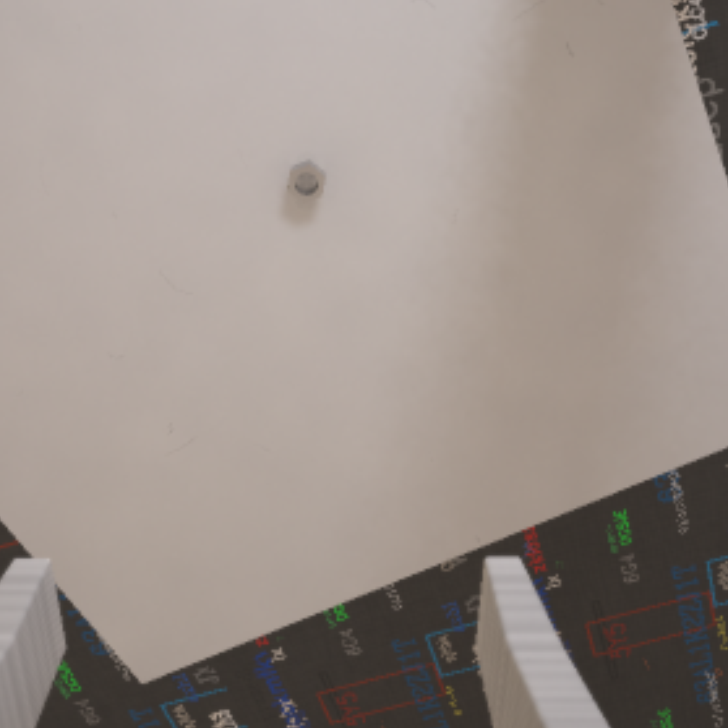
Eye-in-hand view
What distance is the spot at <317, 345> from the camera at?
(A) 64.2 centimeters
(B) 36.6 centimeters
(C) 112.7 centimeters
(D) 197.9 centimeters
(B)
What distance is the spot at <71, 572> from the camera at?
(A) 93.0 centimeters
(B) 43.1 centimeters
(B)
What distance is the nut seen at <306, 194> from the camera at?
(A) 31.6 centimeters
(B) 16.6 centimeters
(A)
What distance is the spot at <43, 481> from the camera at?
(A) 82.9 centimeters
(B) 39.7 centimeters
(B)
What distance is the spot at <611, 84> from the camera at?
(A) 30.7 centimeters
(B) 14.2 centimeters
(A)
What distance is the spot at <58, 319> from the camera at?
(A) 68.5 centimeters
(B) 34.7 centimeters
(B)
